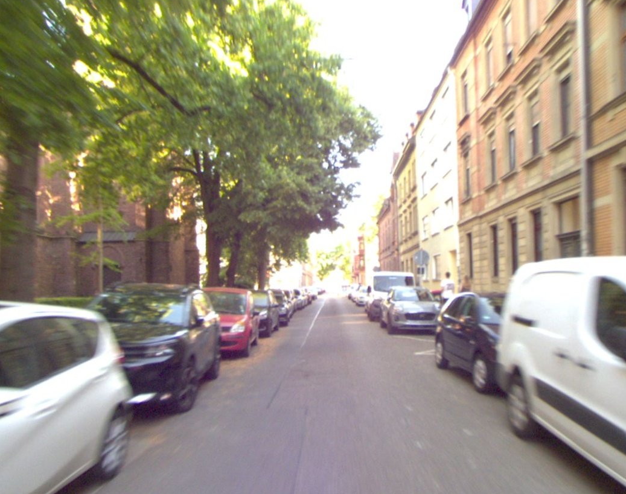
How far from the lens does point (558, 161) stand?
1505 centimetres

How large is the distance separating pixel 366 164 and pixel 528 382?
1165 inches

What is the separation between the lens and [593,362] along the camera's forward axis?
388cm

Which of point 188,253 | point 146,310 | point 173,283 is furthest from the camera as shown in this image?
point 188,253

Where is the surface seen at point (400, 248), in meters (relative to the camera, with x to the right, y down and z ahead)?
(8.09, 0.27, 50.09)

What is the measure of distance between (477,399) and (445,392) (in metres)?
0.97

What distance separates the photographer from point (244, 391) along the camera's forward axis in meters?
9.06

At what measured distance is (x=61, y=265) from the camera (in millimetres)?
36690

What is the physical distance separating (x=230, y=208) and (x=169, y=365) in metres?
26.8

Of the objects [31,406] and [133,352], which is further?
[133,352]

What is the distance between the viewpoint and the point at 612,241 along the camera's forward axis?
12.2 metres

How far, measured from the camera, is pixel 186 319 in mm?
7976

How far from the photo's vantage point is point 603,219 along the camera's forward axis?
41.4 ft

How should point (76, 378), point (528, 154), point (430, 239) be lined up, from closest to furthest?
point (76, 378) → point (528, 154) → point (430, 239)

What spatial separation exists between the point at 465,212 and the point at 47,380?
22.6 m

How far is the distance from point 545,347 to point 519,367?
560mm

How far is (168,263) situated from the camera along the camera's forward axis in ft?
136

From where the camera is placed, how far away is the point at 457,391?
856 cm

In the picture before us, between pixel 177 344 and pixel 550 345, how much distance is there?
14.5 ft

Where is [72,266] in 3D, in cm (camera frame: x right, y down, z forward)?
(-1569, 136, 3667)

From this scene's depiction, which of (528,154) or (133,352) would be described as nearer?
(133,352)

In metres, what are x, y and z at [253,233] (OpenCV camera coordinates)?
(-4.03, -0.88, 38.13)
